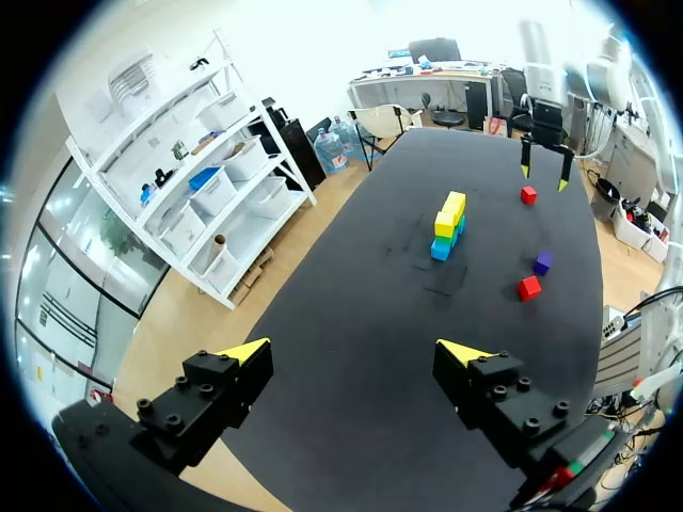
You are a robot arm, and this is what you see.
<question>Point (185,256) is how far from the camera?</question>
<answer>about 3.7 feet</answer>
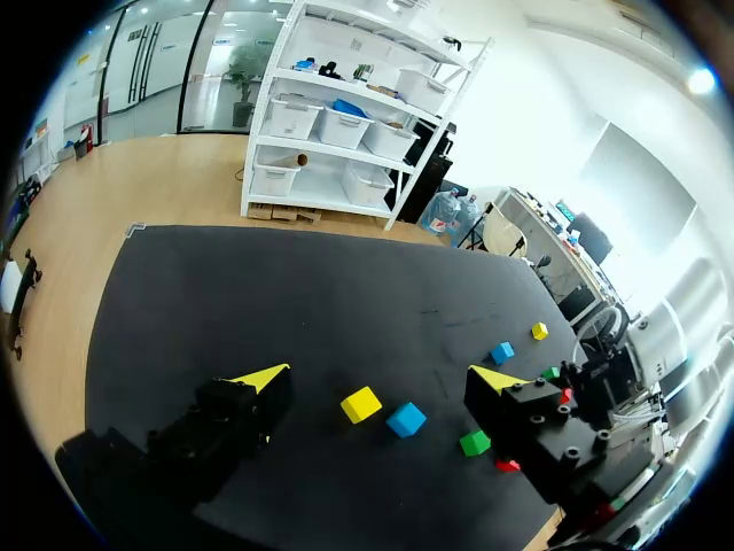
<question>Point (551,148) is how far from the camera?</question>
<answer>about 6.7 feet</answer>
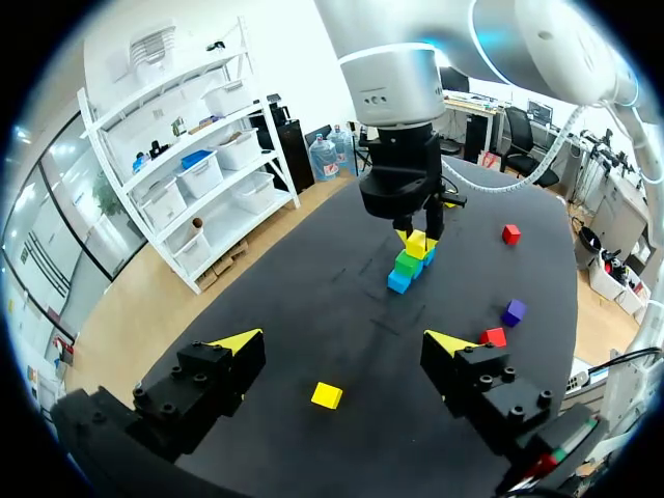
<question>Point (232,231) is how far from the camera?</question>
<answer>about 5.0 feet</answer>
